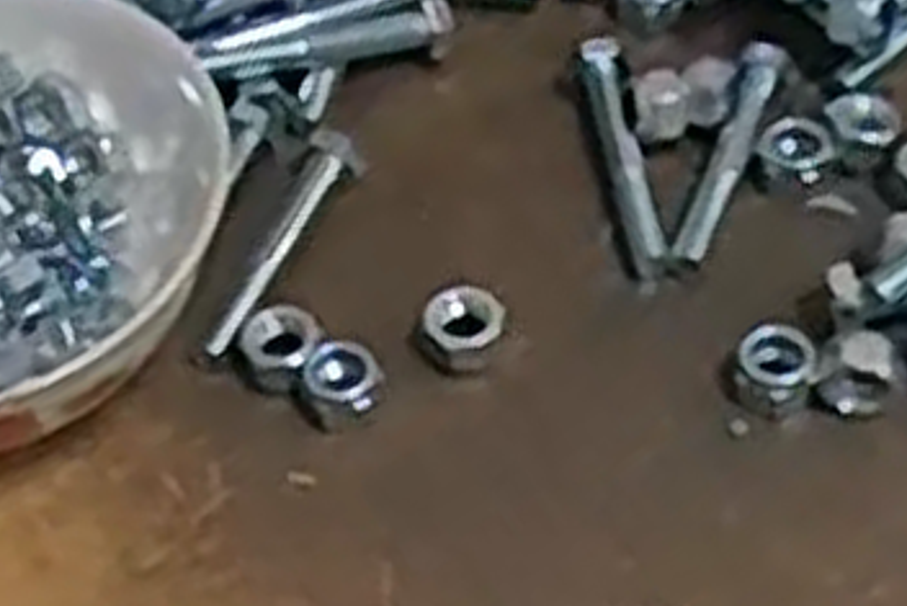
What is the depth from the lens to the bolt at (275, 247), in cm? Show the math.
Edges: (338, 132), (216, 363)
True span across the view ≈ 6.4 cm
Span in the image = √((338 - 216)² + (363 - 132)²) = 261 px
Focal length ≈ 1960 px
Depth = focal length · true span / span in the image = 1960 · 6.4 / 261 = 48.1 cm
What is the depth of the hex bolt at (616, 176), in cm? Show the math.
Edges: (591, 38), (651, 284)
True span across the view ≈ 6.3 cm
Span in the image = √((651 - 591)² + (284 - 38)²) = 253 px
Depth = focal length · true span / span in the image = 1960 · 6.3 / 253 = 48.8 cm
